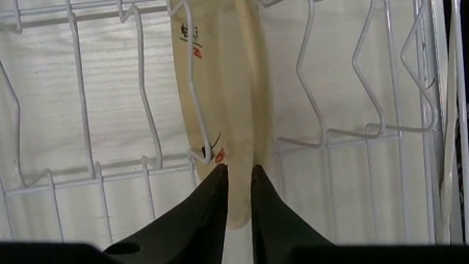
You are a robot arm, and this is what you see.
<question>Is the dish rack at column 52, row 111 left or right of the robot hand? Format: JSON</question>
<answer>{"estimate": "left"}</answer>
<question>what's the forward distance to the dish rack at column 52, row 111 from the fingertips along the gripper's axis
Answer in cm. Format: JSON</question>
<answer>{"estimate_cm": 10.2}</answer>
